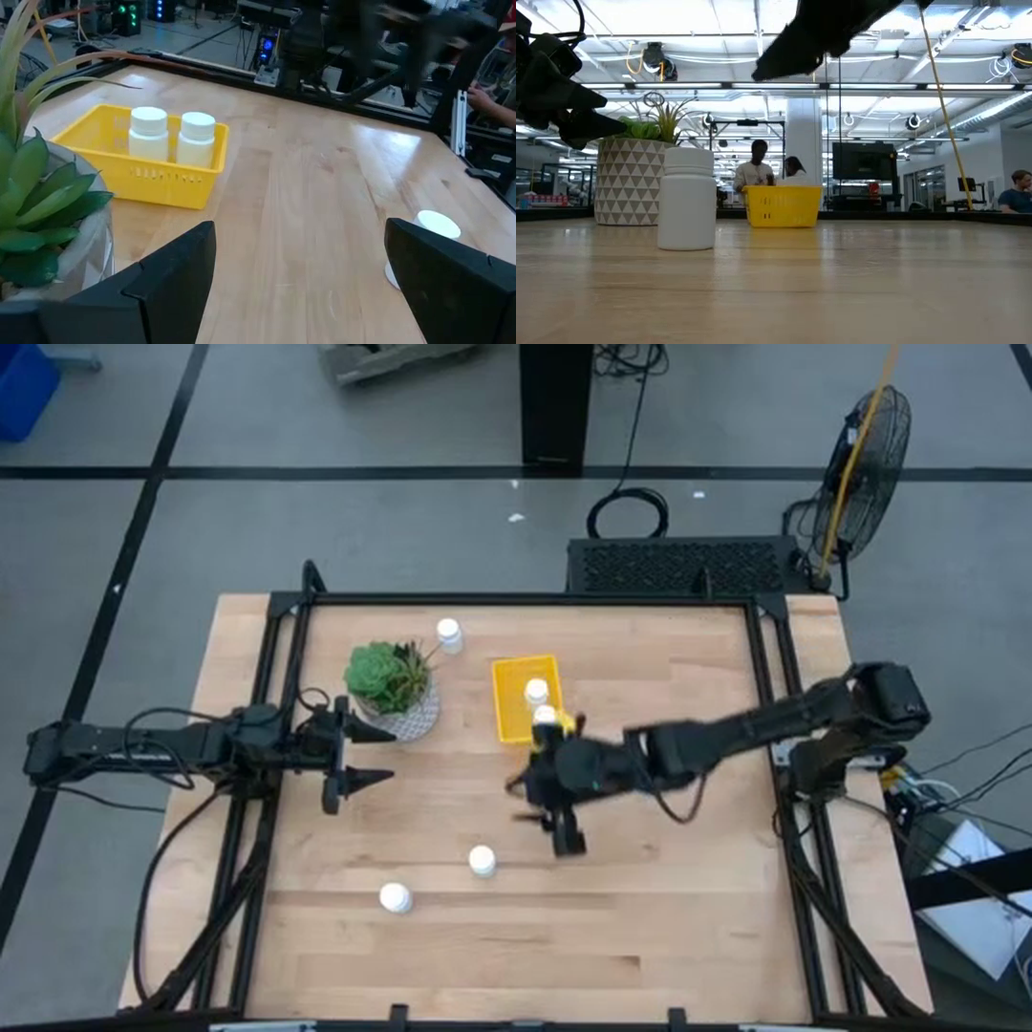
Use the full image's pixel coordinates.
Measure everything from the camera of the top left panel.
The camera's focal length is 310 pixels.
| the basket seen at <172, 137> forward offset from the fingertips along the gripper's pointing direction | 25 cm |
